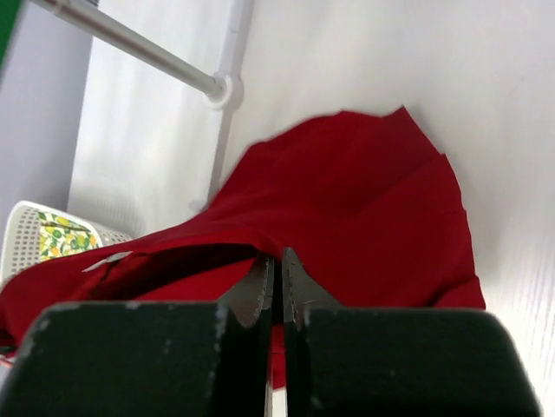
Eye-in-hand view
pixel [500, 215] z-depth = 32.7cm
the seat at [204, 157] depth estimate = Can't see any seat
camera-to-pixel [473, 166] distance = 34.2cm
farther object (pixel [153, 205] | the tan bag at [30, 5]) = No tan bag in this image
